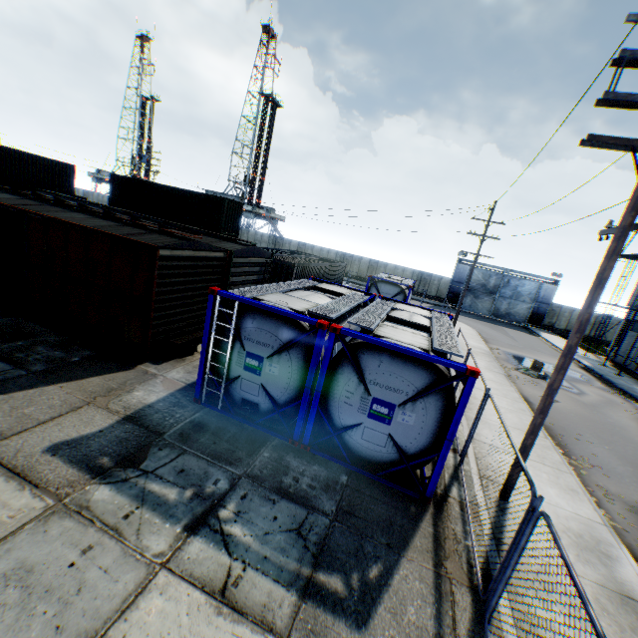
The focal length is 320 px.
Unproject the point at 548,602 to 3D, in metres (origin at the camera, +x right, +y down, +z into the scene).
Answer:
(3.68, 4.54, 5.11)

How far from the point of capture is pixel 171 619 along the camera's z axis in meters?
3.82

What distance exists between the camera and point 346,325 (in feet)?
32.2

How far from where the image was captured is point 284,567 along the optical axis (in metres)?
4.70

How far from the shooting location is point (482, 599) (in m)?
4.66

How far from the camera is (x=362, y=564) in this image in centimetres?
501

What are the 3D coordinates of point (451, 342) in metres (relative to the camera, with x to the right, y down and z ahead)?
(3.25, 0.58, 7.86)

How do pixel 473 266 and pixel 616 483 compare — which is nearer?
pixel 616 483

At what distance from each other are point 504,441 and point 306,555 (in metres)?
7.75

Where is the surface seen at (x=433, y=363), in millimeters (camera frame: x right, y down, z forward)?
(2291, 890, 6402)

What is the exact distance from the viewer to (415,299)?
40.5 m

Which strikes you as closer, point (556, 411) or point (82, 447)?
point (82, 447)

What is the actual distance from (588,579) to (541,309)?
40233 millimetres

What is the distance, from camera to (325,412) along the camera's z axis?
7.25 m

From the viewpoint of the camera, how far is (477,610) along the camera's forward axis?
4730 millimetres

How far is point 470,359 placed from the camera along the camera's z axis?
1823 cm

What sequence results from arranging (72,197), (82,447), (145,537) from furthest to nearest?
(72,197) → (82,447) → (145,537)

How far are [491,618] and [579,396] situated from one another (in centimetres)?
1655

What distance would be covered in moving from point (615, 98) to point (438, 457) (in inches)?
282

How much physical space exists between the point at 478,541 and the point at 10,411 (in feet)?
31.3

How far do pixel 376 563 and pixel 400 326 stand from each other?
219 inches

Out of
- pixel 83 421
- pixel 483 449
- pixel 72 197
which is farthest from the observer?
pixel 72 197

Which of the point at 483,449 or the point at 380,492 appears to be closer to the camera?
the point at 380,492
